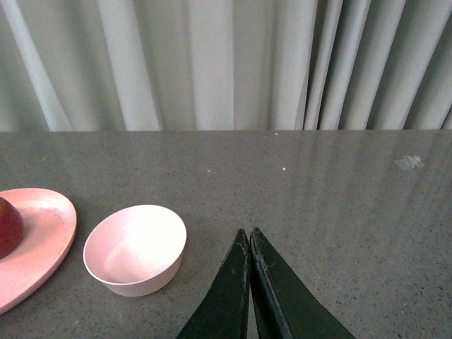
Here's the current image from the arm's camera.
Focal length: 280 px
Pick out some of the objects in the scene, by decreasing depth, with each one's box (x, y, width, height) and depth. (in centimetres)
white curtain: [0, 0, 452, 131]; 60.4 cm
pink plate: [0, 188, 76, 126]; 42.8 cm
pink cup: [83, 205, 103, 92]; 37.4 cm
red apple: [0, 197, 24, 62]; 37.0 cm

